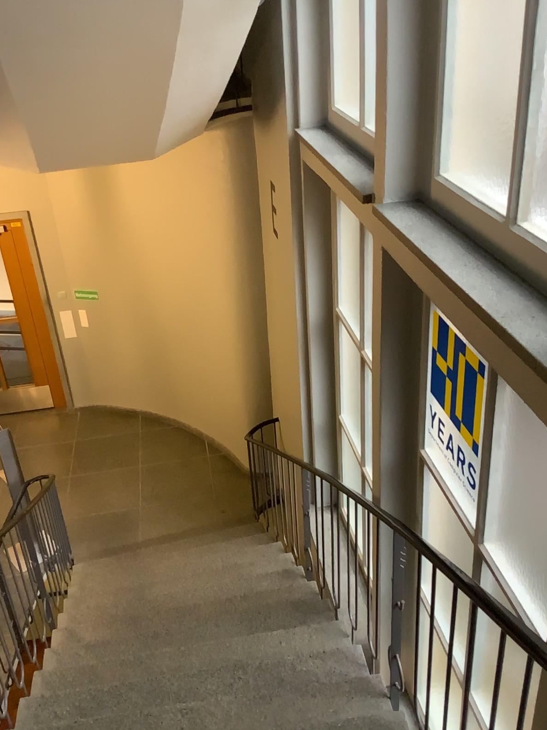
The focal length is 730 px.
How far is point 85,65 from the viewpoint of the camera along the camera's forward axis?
3256 millimetres

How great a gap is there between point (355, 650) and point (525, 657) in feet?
6.69

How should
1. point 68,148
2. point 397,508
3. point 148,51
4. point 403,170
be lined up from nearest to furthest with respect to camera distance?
point 403,170
point 148,51
point 397,508
point 68,148

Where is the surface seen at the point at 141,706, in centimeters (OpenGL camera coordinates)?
(-58, -149, -320)

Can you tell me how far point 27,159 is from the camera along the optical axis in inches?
176

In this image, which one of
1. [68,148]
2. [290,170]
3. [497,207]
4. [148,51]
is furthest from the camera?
[290,170]

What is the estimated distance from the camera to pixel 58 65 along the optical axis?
3.22 metres

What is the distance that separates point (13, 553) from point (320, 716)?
71.3 inches

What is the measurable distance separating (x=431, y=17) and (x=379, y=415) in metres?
1.68

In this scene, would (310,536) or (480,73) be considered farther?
(310,536)

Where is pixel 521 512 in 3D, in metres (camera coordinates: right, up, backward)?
(0.76, -0.45, -2.25)

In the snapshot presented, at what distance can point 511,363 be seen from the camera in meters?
1.89

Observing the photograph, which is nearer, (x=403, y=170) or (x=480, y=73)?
(x=480, y=73)

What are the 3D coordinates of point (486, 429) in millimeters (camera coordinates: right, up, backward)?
(752, -226, -2586)

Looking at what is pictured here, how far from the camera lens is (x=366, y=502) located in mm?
3598

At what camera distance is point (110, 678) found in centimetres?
352

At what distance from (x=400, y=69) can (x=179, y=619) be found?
3.16 meters

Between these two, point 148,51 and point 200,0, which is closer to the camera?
point 200,0

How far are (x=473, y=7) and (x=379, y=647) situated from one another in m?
2.56

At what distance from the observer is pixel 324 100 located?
4.26 m

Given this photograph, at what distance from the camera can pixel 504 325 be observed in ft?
6.25

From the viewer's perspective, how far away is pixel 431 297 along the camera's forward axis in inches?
93.7

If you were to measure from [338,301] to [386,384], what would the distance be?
112cm
